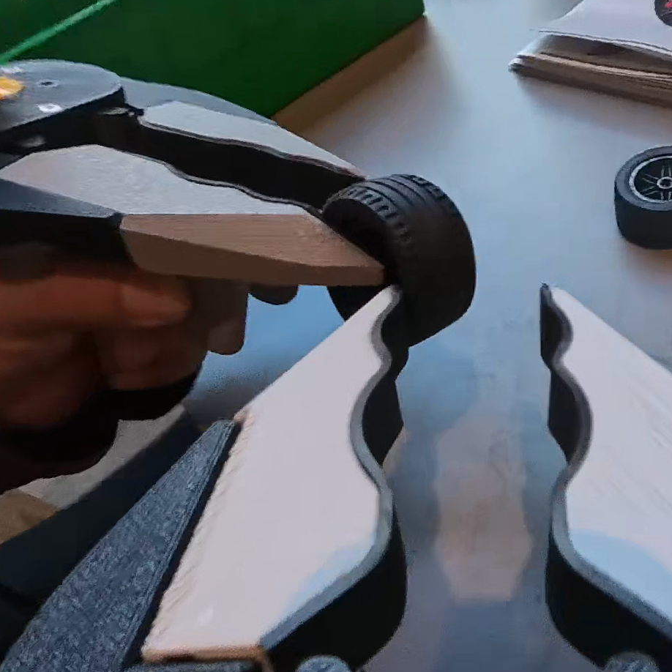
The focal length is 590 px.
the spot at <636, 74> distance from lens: 28.3 centimeters.
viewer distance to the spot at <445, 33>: 41.9 centimeters.
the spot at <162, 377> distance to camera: 24.2 centimeters.
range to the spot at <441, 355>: 24.9 centimeters.
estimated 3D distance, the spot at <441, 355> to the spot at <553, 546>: 18.2 centimeters.
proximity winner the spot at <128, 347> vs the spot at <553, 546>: The spot at <553, 546>.
